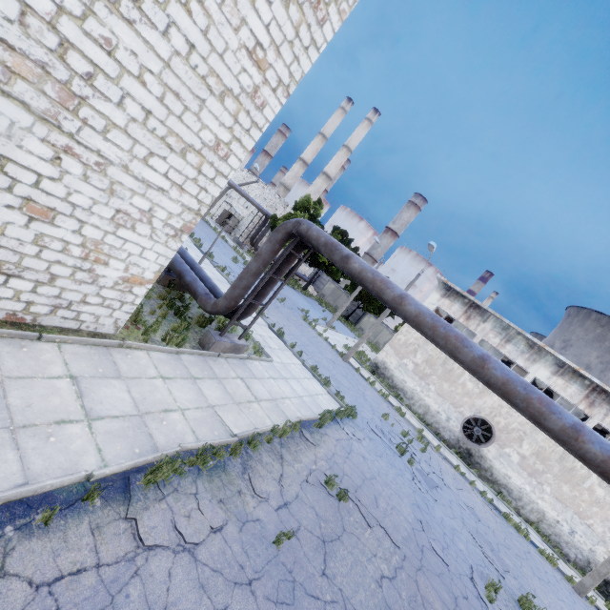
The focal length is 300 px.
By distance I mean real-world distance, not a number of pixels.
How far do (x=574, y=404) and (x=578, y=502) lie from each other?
5.98 metres

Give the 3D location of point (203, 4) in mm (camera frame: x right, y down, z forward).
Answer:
(-1596, -4729, 4797)

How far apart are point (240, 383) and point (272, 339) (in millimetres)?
5964

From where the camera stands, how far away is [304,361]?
52.5 feet

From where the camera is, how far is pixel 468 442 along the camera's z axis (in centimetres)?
2186

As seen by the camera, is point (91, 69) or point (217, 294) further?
point (217, 294)

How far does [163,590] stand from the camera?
3.99 m

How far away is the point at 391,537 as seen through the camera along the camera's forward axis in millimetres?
8383

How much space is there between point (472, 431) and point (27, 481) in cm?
2547

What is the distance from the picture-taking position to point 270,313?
2008cm

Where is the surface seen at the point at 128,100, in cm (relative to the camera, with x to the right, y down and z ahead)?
(-286, -330, 493)

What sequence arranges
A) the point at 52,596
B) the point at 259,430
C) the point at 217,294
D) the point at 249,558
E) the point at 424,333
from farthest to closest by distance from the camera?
the point at 217,294 > the point at 259,430 > the point at 424,333 > the point at 249,558 > the point at 52,596

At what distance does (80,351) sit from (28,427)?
2159mm

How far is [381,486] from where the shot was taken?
34.6 feet

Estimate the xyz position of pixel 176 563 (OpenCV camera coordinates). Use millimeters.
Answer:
(-1829, 3692, 4352)

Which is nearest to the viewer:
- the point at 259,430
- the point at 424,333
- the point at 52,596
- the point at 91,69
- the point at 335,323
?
the point at 52,596

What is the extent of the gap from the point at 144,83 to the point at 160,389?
236 inches

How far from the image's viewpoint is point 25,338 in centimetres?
572

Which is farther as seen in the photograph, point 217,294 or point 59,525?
point 217,294

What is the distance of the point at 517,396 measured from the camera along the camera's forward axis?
6.11 meters

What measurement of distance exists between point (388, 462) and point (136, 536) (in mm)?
10769

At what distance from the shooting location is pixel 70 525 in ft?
12.8
